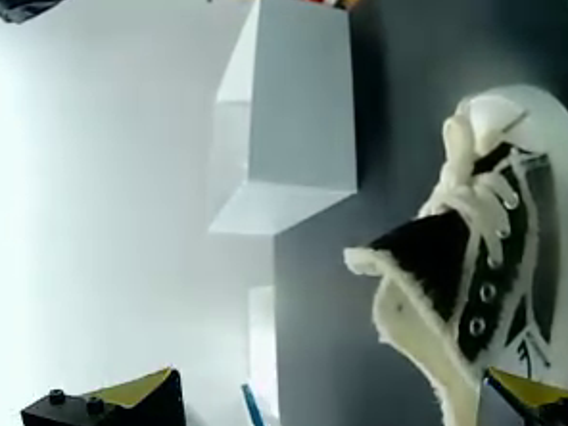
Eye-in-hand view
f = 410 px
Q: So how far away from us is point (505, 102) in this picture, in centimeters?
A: The range from the camera to point (505, 102) is 21.0 cm.
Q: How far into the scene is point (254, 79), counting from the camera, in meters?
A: The estimated depth of point (254, 79) from the camera is 0.488 m.
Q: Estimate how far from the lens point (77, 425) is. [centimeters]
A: Measured from the camera, point (77, 425) is 6.6 cm away.
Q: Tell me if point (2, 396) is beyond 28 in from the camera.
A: yes
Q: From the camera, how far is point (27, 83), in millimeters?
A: The distance from the camera to point (27, 83) is 1508 mm.
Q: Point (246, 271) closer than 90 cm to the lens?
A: no
